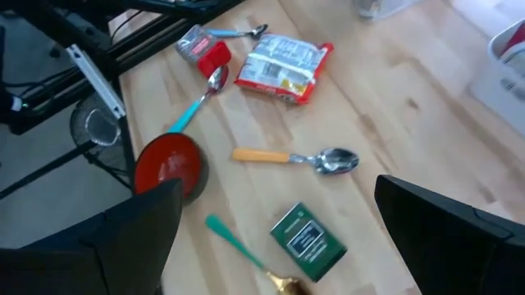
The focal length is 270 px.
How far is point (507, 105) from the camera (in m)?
0.315
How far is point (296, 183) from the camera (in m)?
0.388
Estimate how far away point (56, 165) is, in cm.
170.7
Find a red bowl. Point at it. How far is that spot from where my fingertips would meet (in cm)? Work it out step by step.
Where the fingertips would meet: at (286, 191), depth ~ 10.9 cm
Red bowl: at (172, 159), depth ~ 41.5 cm
Ahead = object depth - fingertip depth = 41.5 - 10.9 = 30.6 cm
Right of the fingertips ~ -14.7 cm
Down from the fingertips ~ 0.3 cm
Distance = sqrt(ahead**2 + right**2 + down**2) = sqrt(30.6**2 + (-14.7)**2 + 0.3**2) = 33.9 cm
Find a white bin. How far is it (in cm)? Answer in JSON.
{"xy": [498, 85], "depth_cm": 30.8}
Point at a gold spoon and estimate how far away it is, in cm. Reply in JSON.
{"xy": [285, 283], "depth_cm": 33.8}
